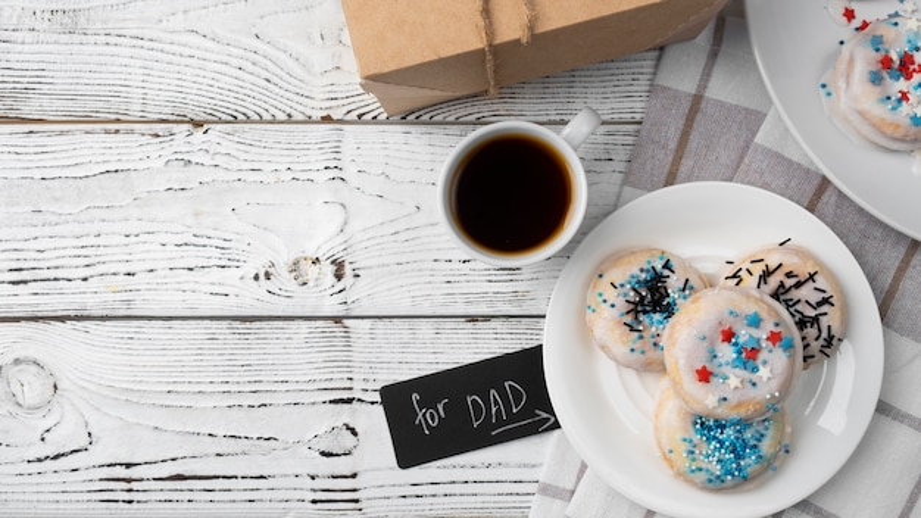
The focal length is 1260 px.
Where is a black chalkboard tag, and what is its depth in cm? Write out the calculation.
Position in the image: (468, 408)
Edge pixels: (390, 428), (546, 386)
Span in pixels = √((546 - 390)² + (428 - 386)²) = 162 px
Actual span ≈ 9.2 cm
Depth = focal length × actual span / span in pixels = 1260 × 9.2 / 162 = 71.6 cm
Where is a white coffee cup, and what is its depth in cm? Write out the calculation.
Position in the image: (515, 190)
Edge pixels: (453, 240), (601, 119)
Span in pixels = √((601 - 453)² + (240 - 119)²) = 191 px
Actual span ≈ 10.4 cm
Depth = focal length × actual span / span in pixels = 1260 × 10.4 / 191 = 68.6 cm
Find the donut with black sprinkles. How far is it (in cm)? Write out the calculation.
Position in the image: (796, 293)
Edge pixels: (755, 250), (842, 340)
Span in pixels = √((842 - 755)² + (340 - 250)²) = 125 px
Actual span ≈ 6.7 cm
Depth = focal length × actual span / span in pixels = 1260 × 6.7 / 125 = 67.5 cm
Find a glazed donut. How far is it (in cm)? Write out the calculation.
Position in the image: (731, 353)
Edge pixels: (664, 333), (798, 373)
Span in pixels = √((798 - 664)² + (373 - 333)²) = 140 px
Actual span ≈ 7.3 cm
Depth = focal length × actual span / span in pixels = 1260 × 7.3 / 140 = 65.7 cm
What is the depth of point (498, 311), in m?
0.724
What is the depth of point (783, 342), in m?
0.655
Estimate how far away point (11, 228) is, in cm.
74.0
